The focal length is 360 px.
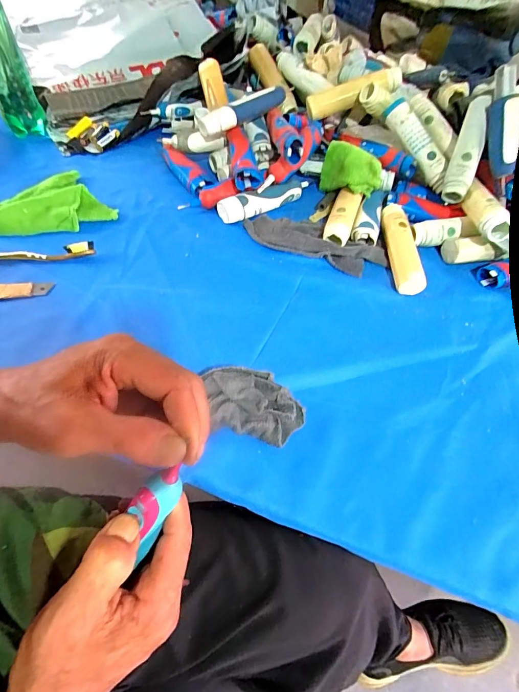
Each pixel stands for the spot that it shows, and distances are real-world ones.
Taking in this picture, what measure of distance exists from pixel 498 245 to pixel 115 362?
46.9 centimetres

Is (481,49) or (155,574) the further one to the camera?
(481,49)

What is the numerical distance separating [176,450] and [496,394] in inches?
13.45

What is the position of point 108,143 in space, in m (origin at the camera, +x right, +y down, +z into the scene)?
(-0.243, -0.326, 0.577)

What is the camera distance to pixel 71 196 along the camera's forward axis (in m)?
0.465

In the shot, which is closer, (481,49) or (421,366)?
(421,366)

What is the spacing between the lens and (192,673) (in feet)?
0.897

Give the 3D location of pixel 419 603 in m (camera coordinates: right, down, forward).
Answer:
(0.285, 0.459, 0.641)

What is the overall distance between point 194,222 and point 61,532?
1.249 ft

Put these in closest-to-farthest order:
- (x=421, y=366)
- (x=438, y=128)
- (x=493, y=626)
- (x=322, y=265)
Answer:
(x=421, y=366) → (x=322, y=265) → (x=438, y=128) → (x=493, y=626)

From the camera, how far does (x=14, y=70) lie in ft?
1.721

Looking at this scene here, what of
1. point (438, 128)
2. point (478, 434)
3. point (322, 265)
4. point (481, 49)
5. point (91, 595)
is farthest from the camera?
point (481, 49)

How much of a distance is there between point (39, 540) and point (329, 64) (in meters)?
0.732

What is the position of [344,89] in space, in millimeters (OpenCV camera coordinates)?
(126, -380, 532)

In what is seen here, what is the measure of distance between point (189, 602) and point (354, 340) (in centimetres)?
28.5

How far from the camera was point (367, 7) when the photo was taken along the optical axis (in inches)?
24.95

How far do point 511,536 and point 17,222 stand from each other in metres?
0.621

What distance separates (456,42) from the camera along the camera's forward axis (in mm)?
646

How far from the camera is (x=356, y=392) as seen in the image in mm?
362

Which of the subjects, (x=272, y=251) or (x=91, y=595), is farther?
(x=272, y=251)

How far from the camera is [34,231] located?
0.454 metres

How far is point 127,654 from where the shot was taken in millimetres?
198

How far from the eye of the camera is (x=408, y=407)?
357 mm
